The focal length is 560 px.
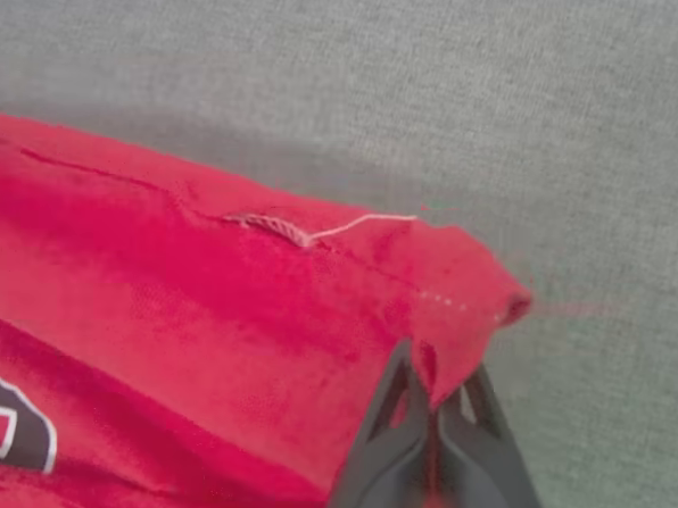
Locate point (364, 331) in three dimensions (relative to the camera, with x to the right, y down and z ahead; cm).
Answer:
(0.8, 2.2, 15.9)

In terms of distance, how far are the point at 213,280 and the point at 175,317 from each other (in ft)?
0.05

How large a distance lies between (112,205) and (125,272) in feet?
0.07

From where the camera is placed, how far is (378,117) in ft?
0.67

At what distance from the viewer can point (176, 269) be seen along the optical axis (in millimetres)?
184

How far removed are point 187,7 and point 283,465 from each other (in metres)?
0.18

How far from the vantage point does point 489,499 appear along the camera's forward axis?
0.07 metres

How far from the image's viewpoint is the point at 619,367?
164 mm

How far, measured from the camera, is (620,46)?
19.1 centimetres

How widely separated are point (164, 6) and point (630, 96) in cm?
18.7

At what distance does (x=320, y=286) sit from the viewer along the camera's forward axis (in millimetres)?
165

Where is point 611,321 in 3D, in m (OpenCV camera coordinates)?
(0.086, 0.021, 0.168)

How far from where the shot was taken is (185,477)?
172 mm

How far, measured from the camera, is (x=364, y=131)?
0.668 feet

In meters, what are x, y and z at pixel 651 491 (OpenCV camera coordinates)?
(0.092, 0.071, 0.154)

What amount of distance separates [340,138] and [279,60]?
1.67 inches

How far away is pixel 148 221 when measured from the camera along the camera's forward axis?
187 millimetres

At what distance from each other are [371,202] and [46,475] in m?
0.13
